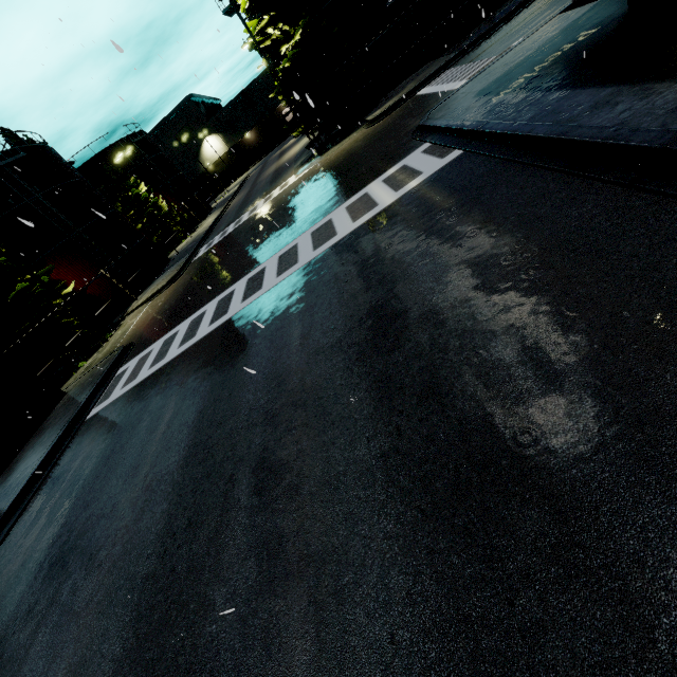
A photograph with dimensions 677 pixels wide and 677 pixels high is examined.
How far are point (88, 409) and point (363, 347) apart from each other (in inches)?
473

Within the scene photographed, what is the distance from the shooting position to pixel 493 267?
4.78 meters

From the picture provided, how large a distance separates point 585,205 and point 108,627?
27.4 ft

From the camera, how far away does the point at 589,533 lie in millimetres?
2312

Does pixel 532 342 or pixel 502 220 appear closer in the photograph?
pixel 532 342

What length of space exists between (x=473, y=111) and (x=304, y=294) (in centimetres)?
695

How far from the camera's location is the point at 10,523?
29.3ft

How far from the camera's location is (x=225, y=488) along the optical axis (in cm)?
488

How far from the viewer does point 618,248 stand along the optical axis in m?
3.78

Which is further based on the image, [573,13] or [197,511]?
[573,13]

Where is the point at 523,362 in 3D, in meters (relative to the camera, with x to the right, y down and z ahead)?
(1.91, 0.25, 3.49)

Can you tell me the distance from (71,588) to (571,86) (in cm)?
1272

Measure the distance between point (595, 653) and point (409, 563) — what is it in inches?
49.1

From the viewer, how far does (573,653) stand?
6.56 feet

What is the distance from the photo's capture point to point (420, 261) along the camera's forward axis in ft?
19.8

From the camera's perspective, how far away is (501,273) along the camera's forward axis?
4.59m

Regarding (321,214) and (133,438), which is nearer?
(133,438)

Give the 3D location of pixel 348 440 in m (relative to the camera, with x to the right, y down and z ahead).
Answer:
(0.12, 1.25, 4.14)

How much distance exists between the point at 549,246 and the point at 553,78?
19.4 feet

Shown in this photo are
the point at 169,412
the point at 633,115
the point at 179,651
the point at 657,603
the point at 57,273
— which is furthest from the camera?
the point at 57,273

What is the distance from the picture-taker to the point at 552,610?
217 cm

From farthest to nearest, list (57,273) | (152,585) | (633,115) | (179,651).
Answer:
(57,273) → (633,115) → (152,585) → (179,651)

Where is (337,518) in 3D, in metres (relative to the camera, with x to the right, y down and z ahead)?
(-0.01, 1.86, 3.50)
